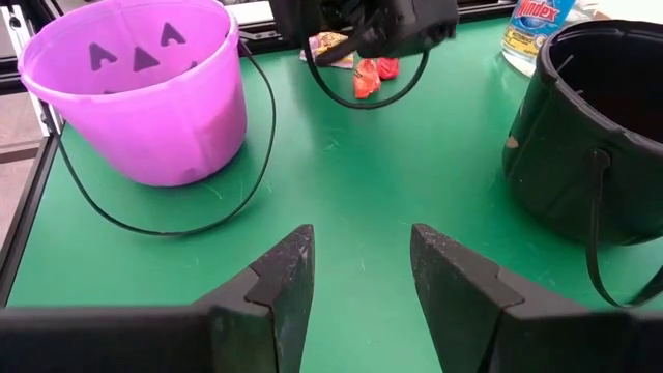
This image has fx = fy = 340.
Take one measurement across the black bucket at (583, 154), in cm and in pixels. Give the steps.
Actual size ≈ 19.1 cm
Edge pixels: (582, 24), (582, 240)
Size in the image = 240 − 24 = 216 px
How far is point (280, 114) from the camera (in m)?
0.429
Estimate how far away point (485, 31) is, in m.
0.556
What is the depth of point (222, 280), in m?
0.292
